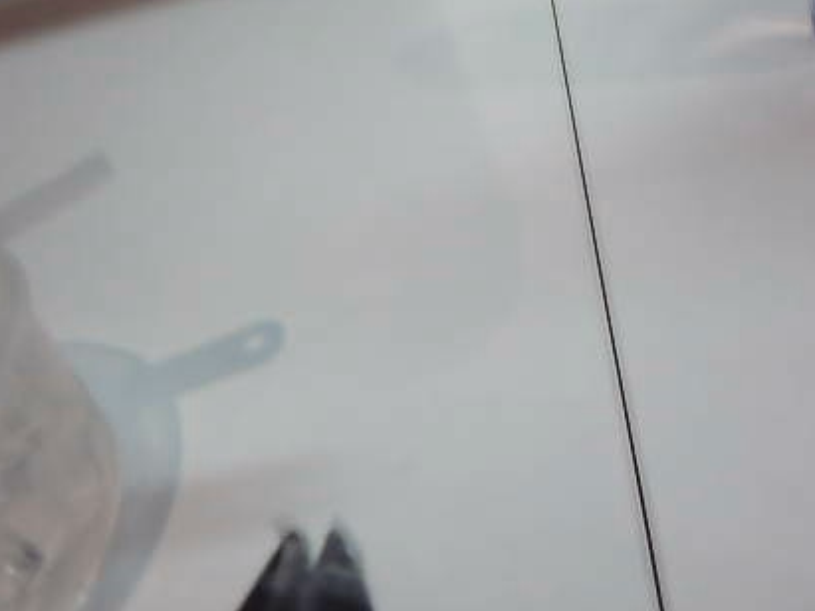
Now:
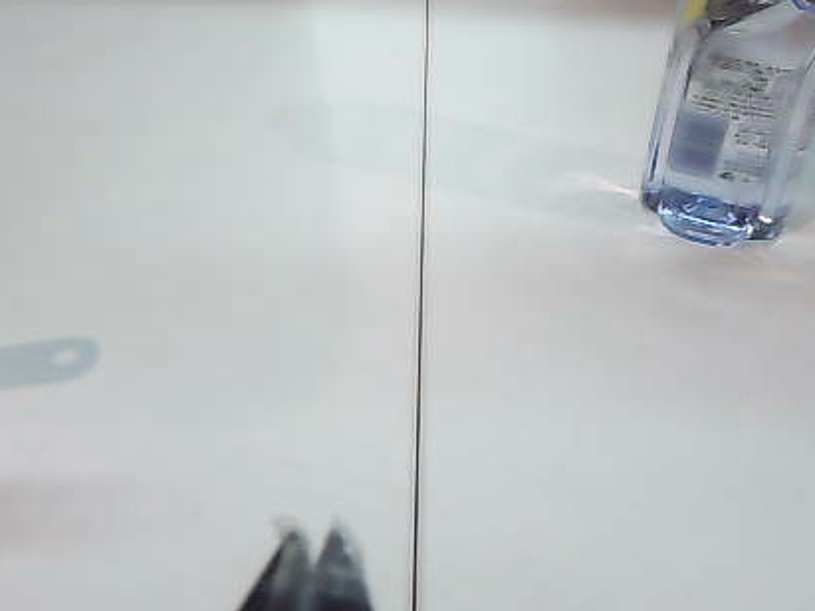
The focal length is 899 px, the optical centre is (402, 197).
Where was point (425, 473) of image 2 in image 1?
[630, 381]
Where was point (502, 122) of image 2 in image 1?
out of view
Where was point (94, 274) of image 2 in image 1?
[264, 258]
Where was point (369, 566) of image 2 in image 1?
[591, 489]
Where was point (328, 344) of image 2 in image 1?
[501, 272]
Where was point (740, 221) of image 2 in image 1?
out of view
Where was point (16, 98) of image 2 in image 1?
[163, 111]
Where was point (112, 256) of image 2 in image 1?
[276, 237]
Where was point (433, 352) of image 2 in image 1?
[613, 254]
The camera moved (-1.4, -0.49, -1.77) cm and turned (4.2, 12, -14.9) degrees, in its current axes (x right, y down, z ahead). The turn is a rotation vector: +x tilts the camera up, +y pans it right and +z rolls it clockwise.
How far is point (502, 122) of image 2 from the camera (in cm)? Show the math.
Match in image 1: out of view, so can't triangulate
Depth ≈ 46.1 cm
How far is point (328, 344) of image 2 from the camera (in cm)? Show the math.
Match in image 1: (501, 272)
Lens distortion: small
Without the rotation = (501, 272) rotated by (-4.2, -12, 14.9) degrees = (283, 337)
Parallax in x = 283 - 328 = -45 px
Pixels from centre = 283 - 402 = -119 px
Depth = (focal length * move right - pixels from centre * move ahead) / parallax = (899 * (-1.4) - (-119) * (-1.77)) / (-45) = (-1258.6 - 210.63) / (-45) = -1469.23 / (-45) = 32.6 cm
